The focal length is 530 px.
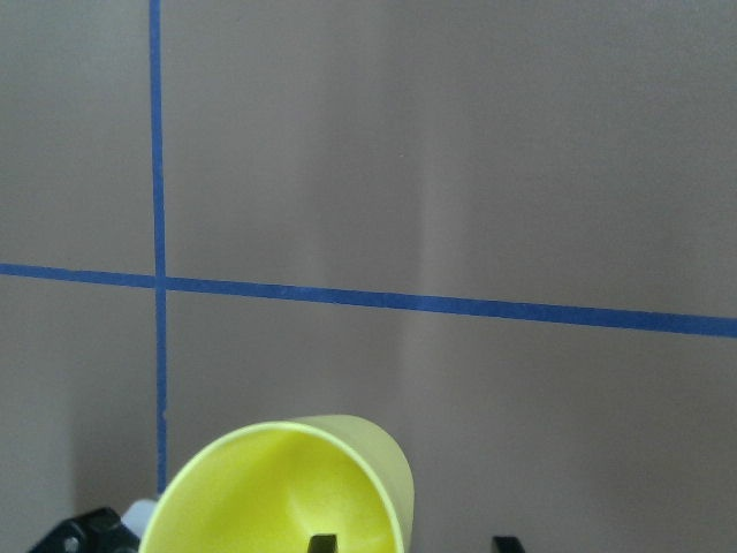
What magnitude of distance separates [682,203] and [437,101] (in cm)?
14.5

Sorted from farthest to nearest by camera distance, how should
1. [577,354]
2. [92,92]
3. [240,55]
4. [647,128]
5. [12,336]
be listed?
[12,336]
[92,92]
[240,55]
[577,354]
[647,128]

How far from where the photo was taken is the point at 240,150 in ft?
1.22

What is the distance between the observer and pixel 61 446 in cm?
46.0

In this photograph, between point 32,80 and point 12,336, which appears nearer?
point 32,80

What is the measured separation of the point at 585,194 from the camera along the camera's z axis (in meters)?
0.29

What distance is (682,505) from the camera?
285 millimetres

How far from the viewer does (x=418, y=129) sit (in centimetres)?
32.4

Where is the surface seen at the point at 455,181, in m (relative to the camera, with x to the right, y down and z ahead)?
(0.052, -0.056, 0.318)

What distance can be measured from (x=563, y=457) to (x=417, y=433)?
8.8 centimetres

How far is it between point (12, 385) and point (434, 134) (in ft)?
1.43

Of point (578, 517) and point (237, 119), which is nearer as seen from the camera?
point (578, 517)

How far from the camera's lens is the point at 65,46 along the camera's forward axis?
42.6 cm

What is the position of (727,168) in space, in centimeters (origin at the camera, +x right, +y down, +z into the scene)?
(18.1, -5.3, 26.7)

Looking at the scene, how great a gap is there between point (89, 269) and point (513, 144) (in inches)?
13.51

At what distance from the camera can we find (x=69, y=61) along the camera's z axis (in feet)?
1.40

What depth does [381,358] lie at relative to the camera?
1.127 ft

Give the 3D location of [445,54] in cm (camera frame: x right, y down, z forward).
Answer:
(4.5, -13.0, 31.5)

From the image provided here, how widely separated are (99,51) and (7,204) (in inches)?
6.43

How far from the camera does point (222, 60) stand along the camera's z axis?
372 millimetres

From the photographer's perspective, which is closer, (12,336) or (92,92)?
(92,92)

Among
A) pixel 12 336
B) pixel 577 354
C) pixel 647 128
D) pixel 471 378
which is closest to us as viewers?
pixel 647 128

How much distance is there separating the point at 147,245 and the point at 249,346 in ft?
0.38
